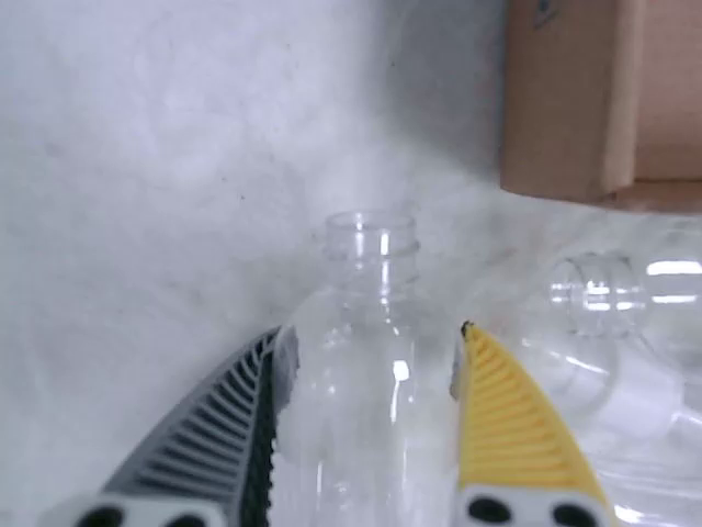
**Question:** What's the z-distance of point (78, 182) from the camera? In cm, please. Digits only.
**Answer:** 12

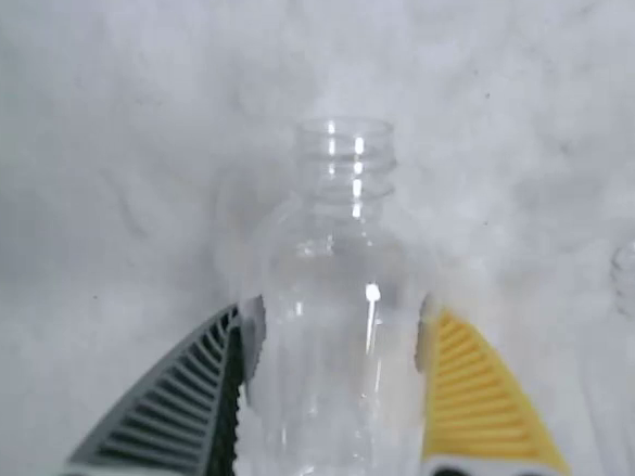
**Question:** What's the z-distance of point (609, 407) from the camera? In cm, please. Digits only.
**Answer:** 14

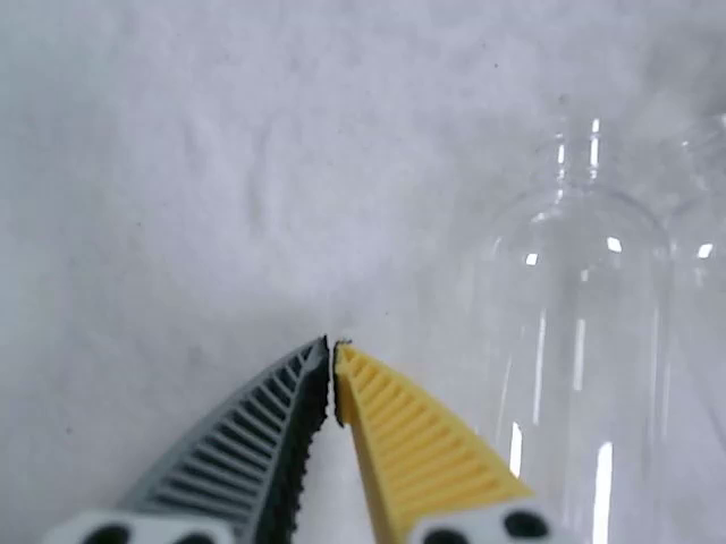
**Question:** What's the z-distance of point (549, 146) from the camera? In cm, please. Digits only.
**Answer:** 15

